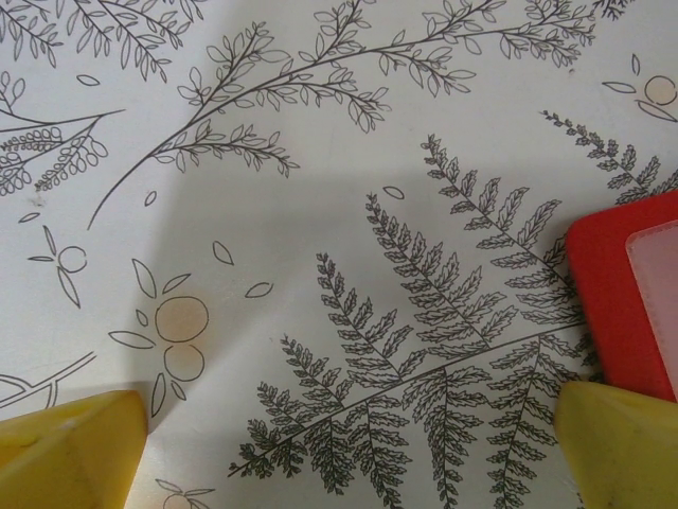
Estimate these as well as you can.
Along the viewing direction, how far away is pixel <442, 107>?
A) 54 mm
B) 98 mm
B)
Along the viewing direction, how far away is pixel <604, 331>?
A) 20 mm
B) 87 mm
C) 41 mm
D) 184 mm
B)
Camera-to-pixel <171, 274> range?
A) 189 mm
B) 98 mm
B)
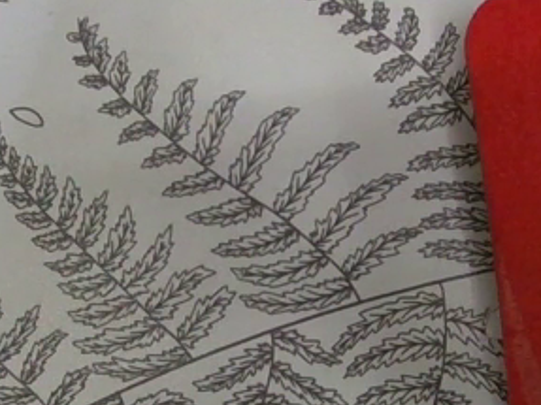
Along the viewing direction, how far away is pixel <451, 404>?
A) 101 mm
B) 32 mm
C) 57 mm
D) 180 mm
A)
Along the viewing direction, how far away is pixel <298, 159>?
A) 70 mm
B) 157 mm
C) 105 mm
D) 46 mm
C)
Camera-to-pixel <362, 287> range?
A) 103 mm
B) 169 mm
A)
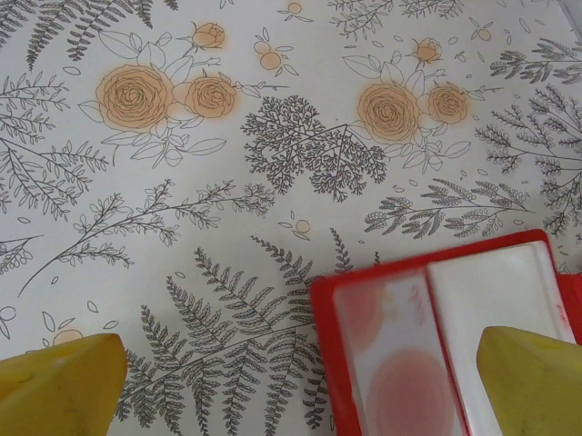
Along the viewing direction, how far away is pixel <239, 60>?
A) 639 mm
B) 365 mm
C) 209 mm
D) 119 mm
C)
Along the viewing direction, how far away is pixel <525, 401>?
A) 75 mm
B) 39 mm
A)
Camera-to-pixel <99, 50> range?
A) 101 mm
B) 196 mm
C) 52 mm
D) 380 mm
B)
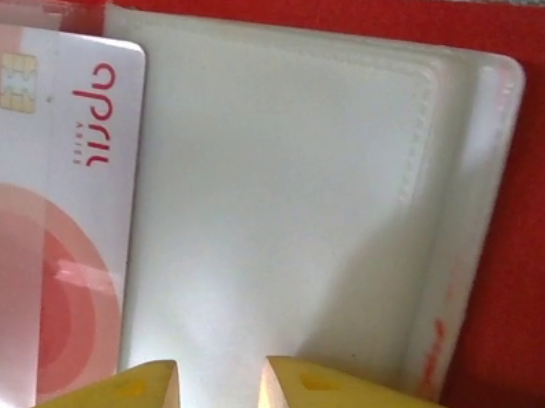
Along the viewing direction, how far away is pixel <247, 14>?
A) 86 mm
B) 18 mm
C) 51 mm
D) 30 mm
A)
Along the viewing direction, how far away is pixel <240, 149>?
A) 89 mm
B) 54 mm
A)
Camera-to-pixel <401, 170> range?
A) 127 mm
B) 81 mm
B)
